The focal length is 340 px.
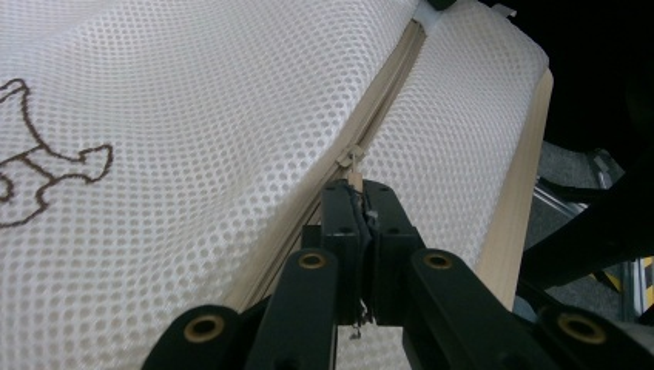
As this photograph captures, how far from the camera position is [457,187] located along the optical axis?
0.168 m

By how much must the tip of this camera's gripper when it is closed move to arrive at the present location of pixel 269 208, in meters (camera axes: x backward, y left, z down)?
(-0.003, 0.030, 0.006)

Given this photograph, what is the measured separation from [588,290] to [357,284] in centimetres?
129.0

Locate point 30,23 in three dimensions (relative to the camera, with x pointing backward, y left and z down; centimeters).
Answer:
(-18.6, 16.5, -9.0)

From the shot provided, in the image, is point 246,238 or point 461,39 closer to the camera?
point 246,238

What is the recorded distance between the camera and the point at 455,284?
0.204ft

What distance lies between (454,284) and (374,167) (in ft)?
0.282

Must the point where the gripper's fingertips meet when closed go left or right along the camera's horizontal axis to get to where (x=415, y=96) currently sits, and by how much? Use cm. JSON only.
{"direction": "right", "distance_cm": 3.7}

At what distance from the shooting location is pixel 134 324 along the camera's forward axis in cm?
10.2

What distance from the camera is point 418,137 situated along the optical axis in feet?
0.542

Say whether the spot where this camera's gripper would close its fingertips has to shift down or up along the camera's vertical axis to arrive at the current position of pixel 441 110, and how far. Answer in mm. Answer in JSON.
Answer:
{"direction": "up", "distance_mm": 42}

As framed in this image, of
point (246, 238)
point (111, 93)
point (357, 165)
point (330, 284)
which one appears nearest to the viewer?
point (330, 284)

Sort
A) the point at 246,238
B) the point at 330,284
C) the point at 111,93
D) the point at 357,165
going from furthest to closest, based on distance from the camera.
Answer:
the point at 111,93 → the point at 357,165 → the point at 246,238 → the point at 330,284

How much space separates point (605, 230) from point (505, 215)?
0.614 feet

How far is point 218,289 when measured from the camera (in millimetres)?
103

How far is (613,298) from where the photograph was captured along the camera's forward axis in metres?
1.049

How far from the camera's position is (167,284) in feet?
0.356

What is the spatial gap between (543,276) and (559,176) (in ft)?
3.441

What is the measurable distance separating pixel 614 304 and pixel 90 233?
1391mm

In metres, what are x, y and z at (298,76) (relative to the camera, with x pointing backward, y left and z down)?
(-0.167, 0.014, -0.054)

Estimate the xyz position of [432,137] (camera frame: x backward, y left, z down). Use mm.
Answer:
(-169, -53, -24)

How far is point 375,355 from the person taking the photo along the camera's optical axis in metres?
0.114

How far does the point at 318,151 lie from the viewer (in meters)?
0.130

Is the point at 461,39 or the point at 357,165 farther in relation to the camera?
the point at 461,39

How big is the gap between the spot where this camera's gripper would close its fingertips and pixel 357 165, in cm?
2.9

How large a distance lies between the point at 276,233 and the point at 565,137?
1.410 meters
